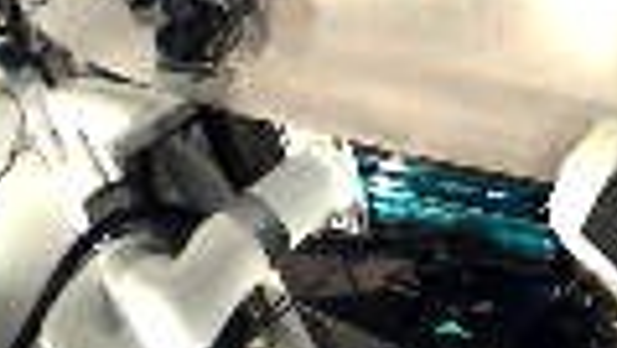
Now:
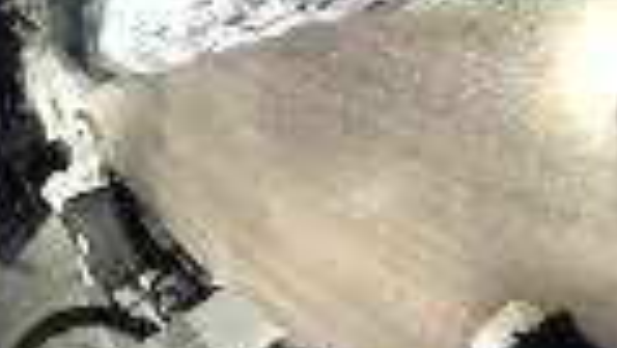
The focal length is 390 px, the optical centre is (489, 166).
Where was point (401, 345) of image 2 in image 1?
[485, 62]
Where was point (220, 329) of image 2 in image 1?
[284, 195]
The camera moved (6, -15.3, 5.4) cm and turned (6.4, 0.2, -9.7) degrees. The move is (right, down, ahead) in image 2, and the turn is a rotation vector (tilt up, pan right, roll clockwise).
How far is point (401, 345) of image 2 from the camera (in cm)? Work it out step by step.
In image 1: (485, 62)
Lens distortion: too large to triangulate
Estimated depth: about 22.5 cm
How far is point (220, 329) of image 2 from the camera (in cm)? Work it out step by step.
In image 1: (284, 195)
Lens distortion: too large to triangulate
Estimated depth: about 38.6 cm
